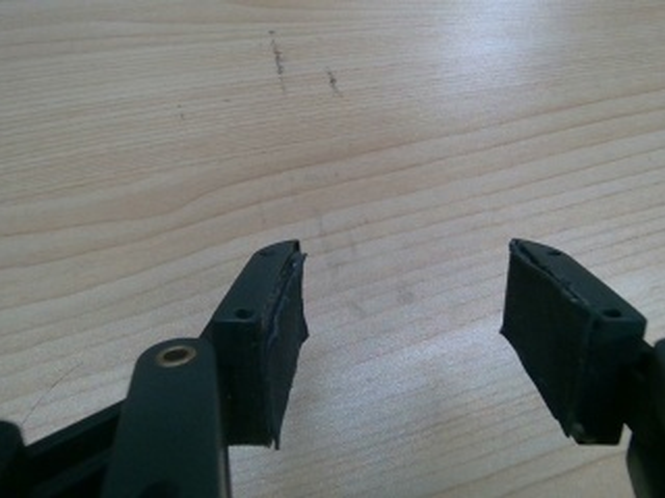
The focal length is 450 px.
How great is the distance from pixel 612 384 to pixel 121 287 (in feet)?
0.45

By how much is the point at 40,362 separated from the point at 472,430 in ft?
0.42

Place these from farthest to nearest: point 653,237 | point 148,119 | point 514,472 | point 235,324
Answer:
point 148,119 → point 653,237 → point 514,472 → point 235,324

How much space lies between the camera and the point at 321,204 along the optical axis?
0.16 metres

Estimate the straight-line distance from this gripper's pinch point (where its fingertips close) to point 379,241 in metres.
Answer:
0.04

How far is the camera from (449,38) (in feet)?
0.68

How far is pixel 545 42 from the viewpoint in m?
0.21

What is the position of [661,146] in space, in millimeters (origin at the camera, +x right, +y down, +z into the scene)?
(135, -42, 177)

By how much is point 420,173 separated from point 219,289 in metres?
0.09

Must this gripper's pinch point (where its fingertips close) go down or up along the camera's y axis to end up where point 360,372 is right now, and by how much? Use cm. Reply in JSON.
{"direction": "down", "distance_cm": 2.9}

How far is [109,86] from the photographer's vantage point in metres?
0.19

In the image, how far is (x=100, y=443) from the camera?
6.4 cm

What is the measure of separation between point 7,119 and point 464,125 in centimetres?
18.2

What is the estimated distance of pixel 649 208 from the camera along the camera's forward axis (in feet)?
0.53

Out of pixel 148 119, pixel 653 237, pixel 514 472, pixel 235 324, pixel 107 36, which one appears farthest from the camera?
pixel 107 36

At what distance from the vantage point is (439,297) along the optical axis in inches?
5.75

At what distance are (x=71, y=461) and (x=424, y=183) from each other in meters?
0.14

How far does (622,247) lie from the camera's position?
0.15 metres

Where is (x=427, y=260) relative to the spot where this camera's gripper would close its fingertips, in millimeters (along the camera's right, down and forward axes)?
(16, -4, 40)

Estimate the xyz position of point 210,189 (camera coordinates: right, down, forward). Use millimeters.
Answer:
(-44, -22, 167)

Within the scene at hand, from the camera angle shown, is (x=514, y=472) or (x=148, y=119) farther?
(x=148, y=119)

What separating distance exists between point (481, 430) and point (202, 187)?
0.406ft

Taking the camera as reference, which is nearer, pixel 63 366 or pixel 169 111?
pixel 63 366

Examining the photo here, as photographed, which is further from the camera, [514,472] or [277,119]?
[277,119]

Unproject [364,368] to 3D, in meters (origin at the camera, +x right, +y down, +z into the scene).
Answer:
(0.010, 0.036, 0.135)

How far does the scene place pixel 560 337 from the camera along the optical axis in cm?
7.7

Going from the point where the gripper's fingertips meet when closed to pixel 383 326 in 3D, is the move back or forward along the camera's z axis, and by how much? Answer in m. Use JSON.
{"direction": "forward", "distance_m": 0.029}
